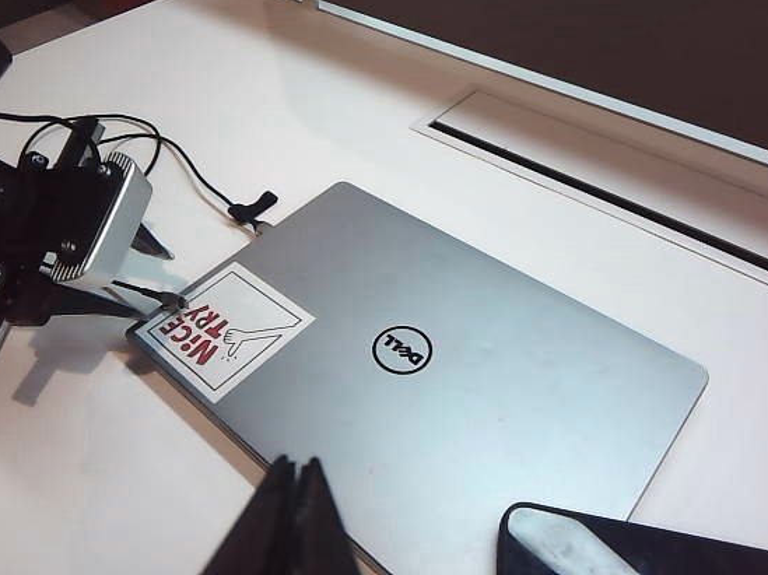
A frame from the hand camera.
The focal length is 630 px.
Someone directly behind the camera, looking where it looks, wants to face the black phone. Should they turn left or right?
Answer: Right
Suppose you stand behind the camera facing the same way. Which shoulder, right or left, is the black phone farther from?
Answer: Left
